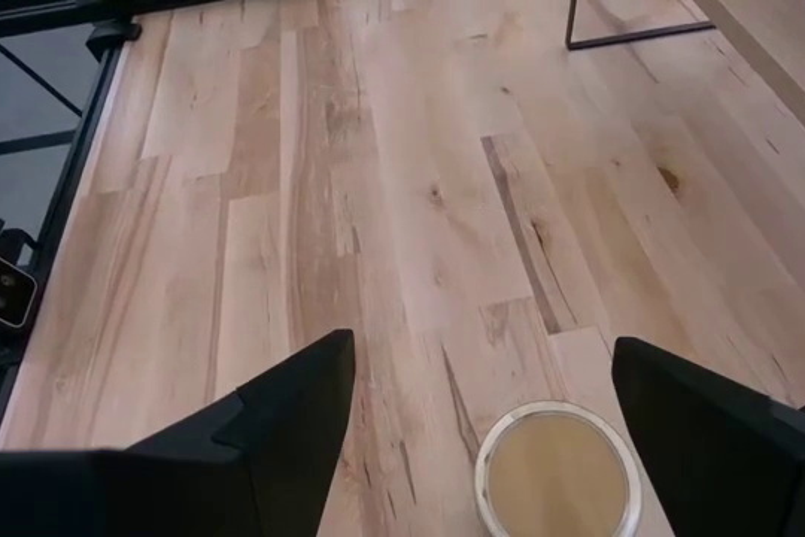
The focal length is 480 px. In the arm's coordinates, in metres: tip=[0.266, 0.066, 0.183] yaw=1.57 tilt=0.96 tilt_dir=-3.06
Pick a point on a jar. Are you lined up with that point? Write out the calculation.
Jar: at (555, 470)
Going straight down, the gripper lands at: (494, 448)
Error right in the picture: about 0.021 m
Error up in the picture: about -0.007 m
Picture right, in the arm's axes = (cos(yaw), sin(yaw)) = (cos(1.57), sin(1.57)) = (0.001, 1.000)
Picture up, in the arm's axes = (-sin(yaw), cos(yaw)) = (-1.000, 0.001)
Move = error right * picture right + error up * picture up = 0.021 * (0.001, 1.000) + (-0.007) * (-1.000, 0.001) = (0.007, 0.021) m
Goal = tip + move = (0.266, 0.066) + (0.007, 0.021) = (0.273, 0.087) m
Distance to move = sqrt(0.007^2 + 0.021^2) = 0.022 m
Lined up (within 0.02 m)? 0.022 >= 0.02, so no
